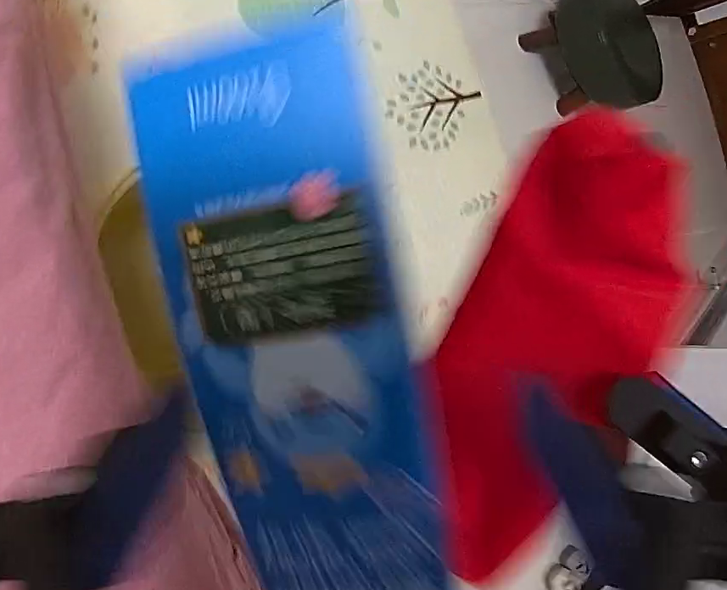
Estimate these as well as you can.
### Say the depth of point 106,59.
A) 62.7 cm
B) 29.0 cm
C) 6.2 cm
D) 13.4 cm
A

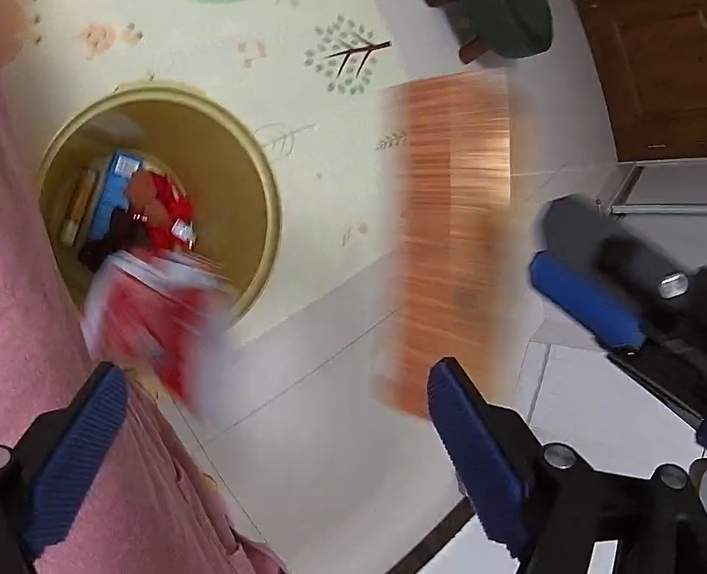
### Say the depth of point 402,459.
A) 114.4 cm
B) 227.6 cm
A

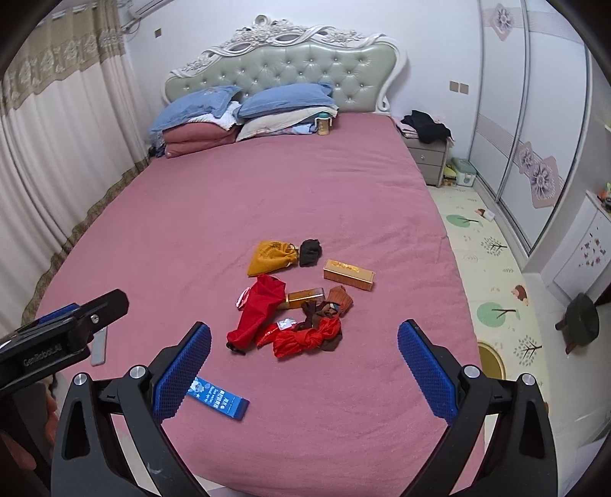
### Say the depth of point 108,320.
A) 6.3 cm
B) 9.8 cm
B

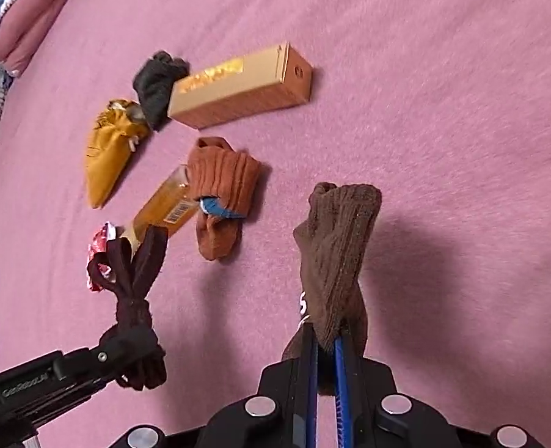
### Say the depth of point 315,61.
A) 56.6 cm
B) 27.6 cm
B

